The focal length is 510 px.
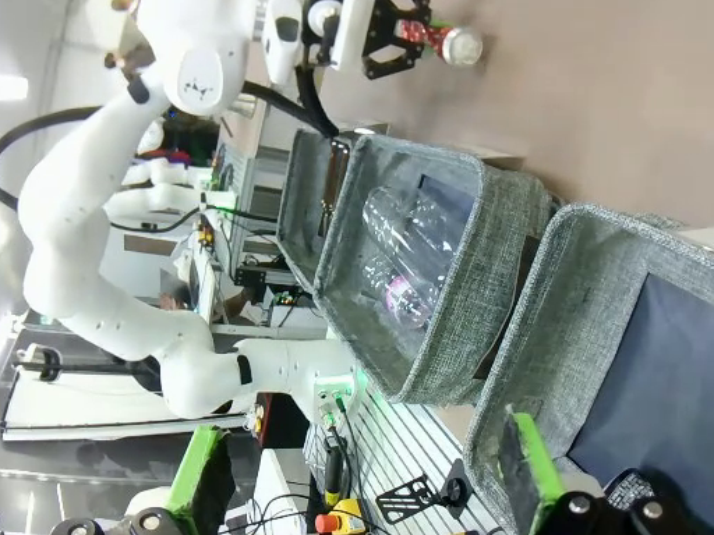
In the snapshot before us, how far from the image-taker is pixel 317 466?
44.04 inches

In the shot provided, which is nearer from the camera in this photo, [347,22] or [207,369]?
[347,22]

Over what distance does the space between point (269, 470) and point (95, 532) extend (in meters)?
1.282

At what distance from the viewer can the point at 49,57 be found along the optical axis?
4.148 m

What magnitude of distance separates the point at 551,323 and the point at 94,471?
3.683m

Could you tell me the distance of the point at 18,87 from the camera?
3.533 m

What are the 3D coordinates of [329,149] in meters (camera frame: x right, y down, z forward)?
(-0.045, -0.197, 0.832)

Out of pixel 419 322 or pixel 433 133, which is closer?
pixel 419 322

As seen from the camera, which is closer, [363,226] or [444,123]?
[444,123]

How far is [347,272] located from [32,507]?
128.68 inches

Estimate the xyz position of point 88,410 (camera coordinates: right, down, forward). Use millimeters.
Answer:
(-2070, 1077, 3413)

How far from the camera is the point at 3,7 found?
9.452 ft

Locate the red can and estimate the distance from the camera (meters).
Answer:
(441, 43), 0.509 meters

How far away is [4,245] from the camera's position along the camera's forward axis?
3.640m

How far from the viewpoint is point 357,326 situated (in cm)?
58.0

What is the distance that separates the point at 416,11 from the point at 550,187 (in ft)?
0.832

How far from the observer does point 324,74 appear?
1.022 m

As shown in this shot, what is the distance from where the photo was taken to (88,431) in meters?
3.320
